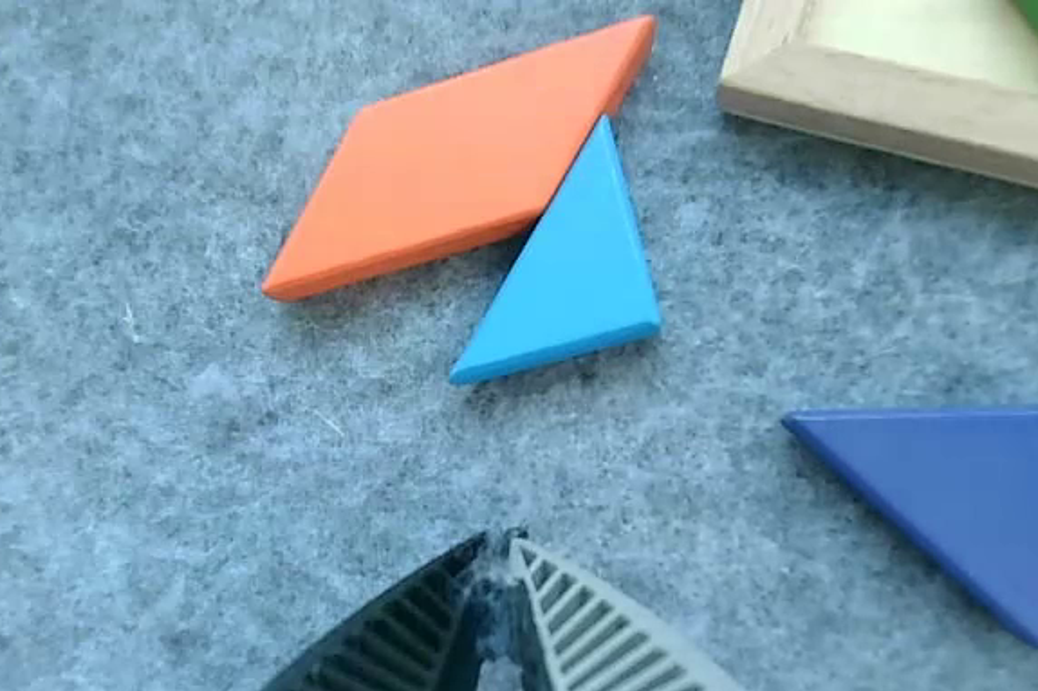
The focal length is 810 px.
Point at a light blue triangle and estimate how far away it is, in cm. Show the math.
Location: (573, 271)
Edges: (525, 247), (660, 326)
Size in the image = √((660 - 525)² + (326 - 247)²) = 156 px
Physical size ≈ 2.5 cm
Depth = focal length × physical size / size in the image = 810 × 2.5 / 156 = 13.0 cm
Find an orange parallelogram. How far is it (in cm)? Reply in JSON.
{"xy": [455, 163], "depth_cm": 13.0}
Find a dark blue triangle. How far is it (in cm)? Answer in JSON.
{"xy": [988, 507], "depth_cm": 11.4}
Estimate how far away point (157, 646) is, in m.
0.143
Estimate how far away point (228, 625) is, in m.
0.141
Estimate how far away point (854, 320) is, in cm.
12.7
